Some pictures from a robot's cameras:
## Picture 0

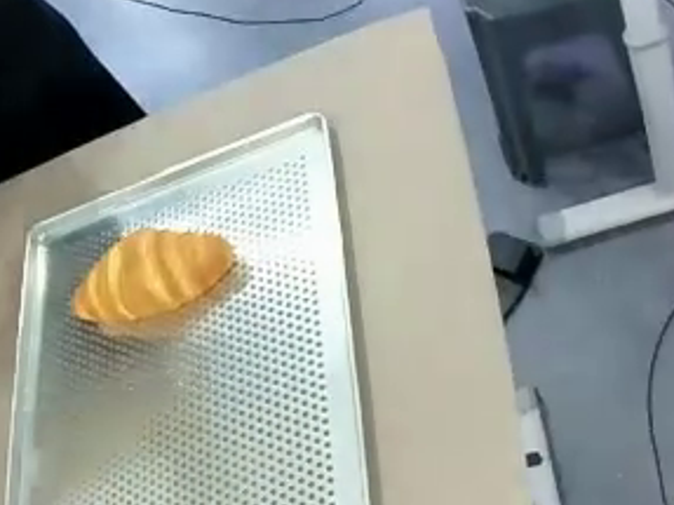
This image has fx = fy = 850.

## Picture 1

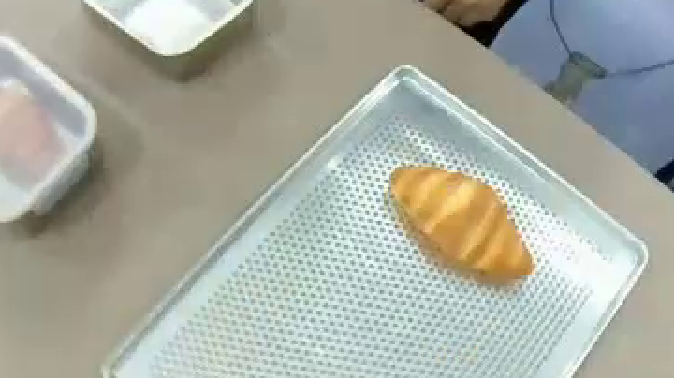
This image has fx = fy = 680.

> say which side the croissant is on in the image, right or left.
right
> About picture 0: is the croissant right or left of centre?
left
